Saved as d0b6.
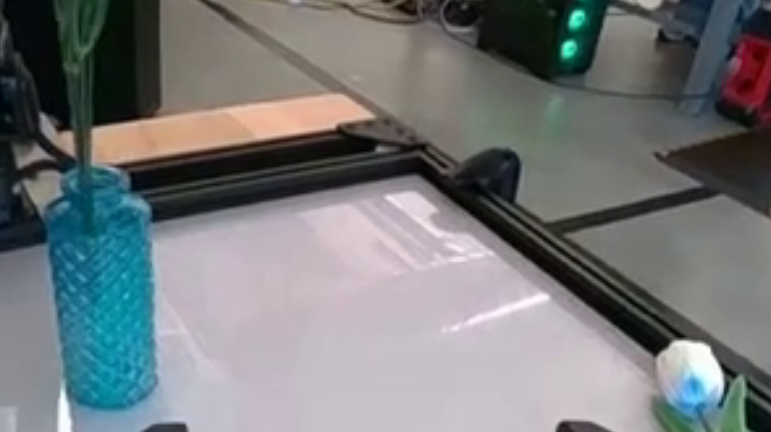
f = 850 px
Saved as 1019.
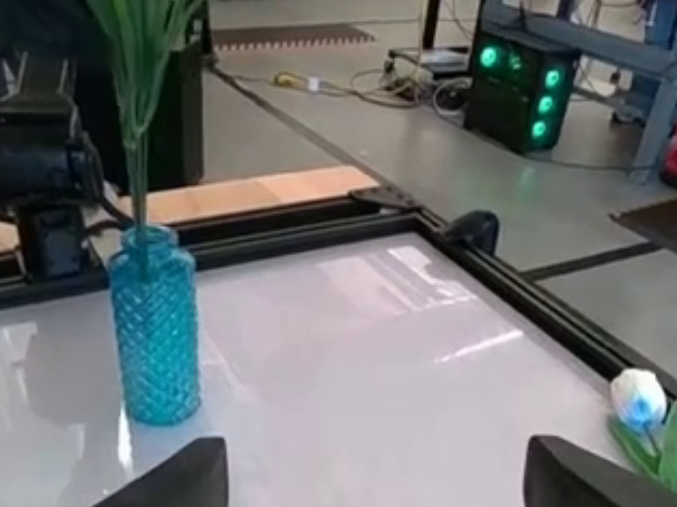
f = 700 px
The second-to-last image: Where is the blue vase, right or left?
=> left
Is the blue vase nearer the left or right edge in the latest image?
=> left
